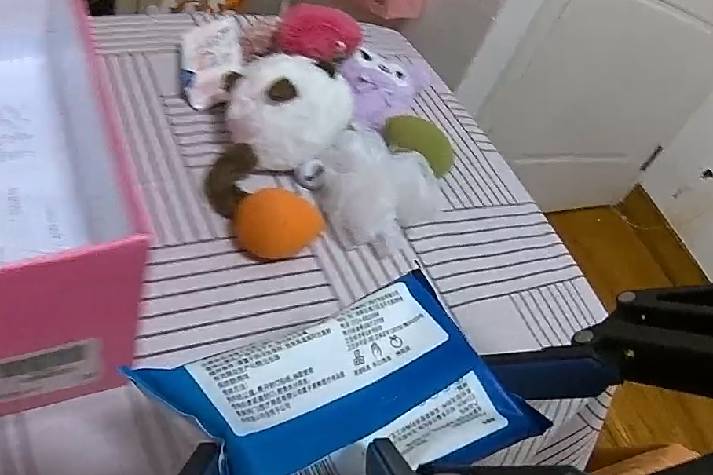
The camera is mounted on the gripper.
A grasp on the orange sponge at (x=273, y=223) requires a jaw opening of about 4.4 cm.
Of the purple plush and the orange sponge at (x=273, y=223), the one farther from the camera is the purple plush.
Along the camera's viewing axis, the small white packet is 40.0 cm out.
